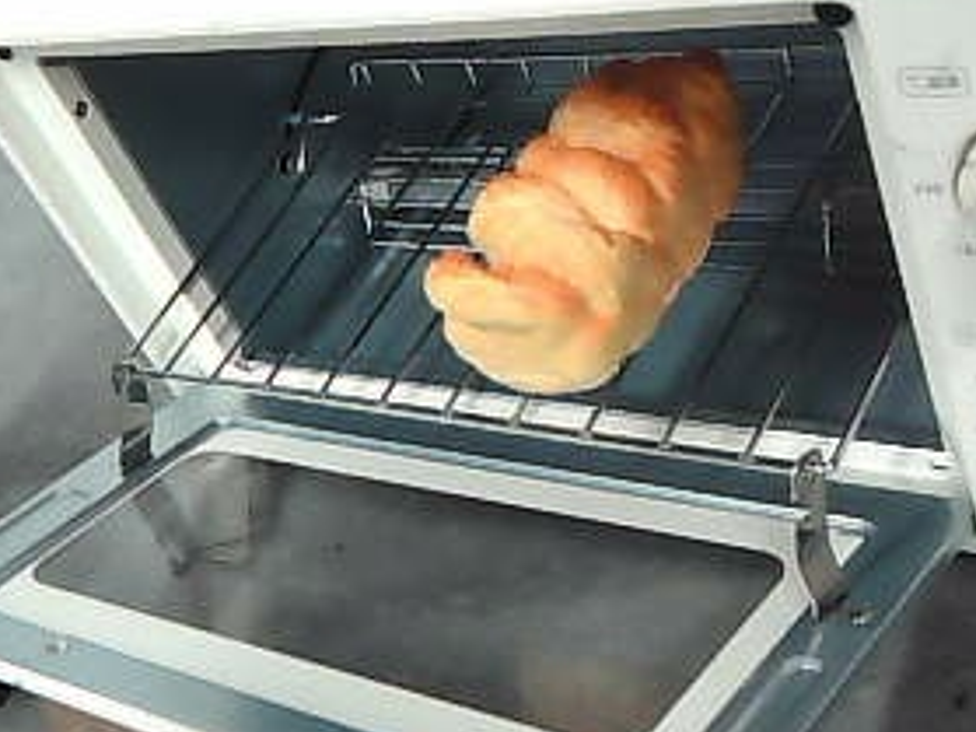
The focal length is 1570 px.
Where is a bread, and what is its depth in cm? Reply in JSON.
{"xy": [599, 218], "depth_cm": 41.0}
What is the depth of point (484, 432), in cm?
51.2
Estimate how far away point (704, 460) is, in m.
0.458
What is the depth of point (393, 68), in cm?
61.9
